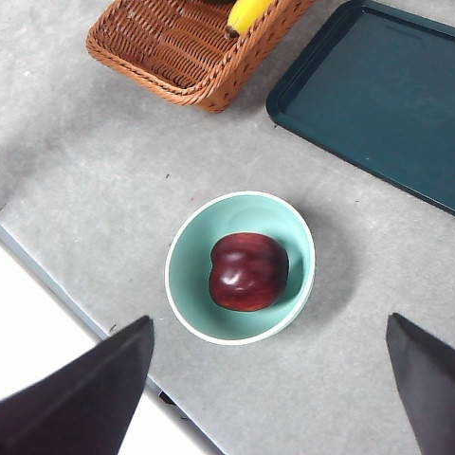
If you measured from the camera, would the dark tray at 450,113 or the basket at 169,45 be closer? dark tray
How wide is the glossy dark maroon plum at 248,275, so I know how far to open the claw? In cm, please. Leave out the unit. 5.9
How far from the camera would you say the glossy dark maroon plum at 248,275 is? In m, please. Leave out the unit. 0.318
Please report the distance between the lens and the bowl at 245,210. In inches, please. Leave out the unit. 14.3
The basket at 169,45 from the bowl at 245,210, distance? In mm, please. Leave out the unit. 259
